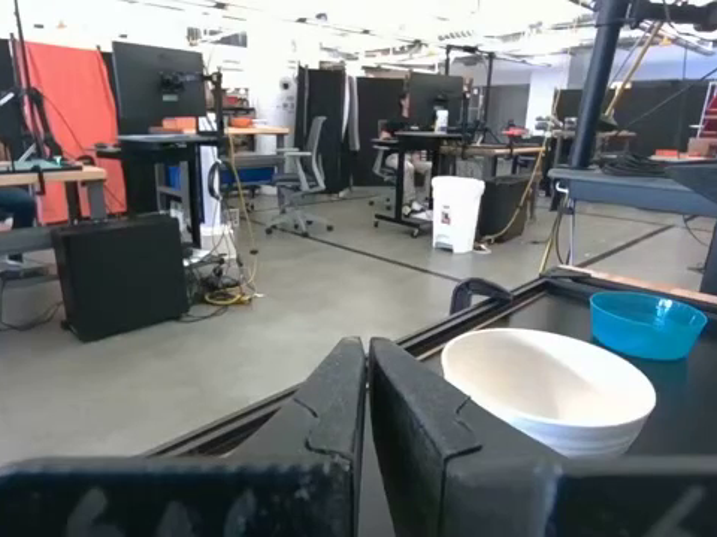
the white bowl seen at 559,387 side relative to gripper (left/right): Right.
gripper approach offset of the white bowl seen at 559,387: 0.254 meters.
